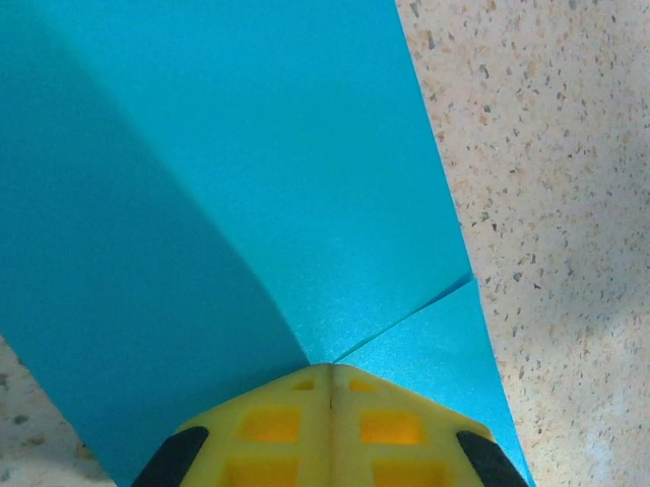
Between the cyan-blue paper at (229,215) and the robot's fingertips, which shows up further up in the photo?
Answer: The cyan-blue paper at (229,215).
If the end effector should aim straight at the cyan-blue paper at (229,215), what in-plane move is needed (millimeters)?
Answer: Left by 21mm and up by 42mm.
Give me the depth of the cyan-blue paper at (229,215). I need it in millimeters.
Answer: Approximately 80mm.
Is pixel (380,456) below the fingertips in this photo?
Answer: Yes.
